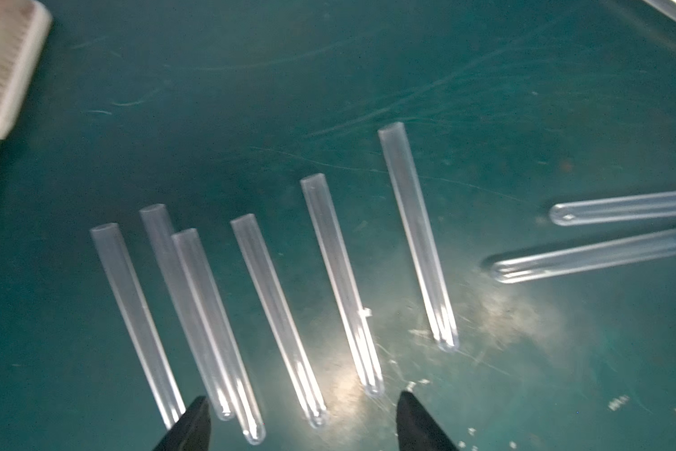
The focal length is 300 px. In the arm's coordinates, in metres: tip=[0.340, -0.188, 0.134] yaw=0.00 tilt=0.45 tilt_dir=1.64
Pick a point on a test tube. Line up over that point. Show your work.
Test tube: pixel (354, 313)
Where the gripper would land: (309, 290)
Gap right in the picture ≈ 0.032 m
Gap up in the picture ≈ -0.015 m
Picture right, in the arm's axes = (cos(yaw), sin(yaw)) = (cos(0.00), sin(0.00)) = (1.000, 0.000)
Picture up, in the arm's axes = (-sin(yaw), cos(yaw)) = (0.000, 1.000)
Move = gap right * picture right + gap up * picture up = 0.032 * (1.000, 0.000) + (-0.015) * (0.000, 1.000) = (0.032, -0.015) m
New position = tip + move = (0.340, -0.188) + (0.032, -0.015) = (0.372, -0.203) m
Length of the move = sqrt(0.032^2 + (-0.015)^2) = 0.035 m
Already lined up (within 0.02 m)? 0.035 >= 0.02, so no
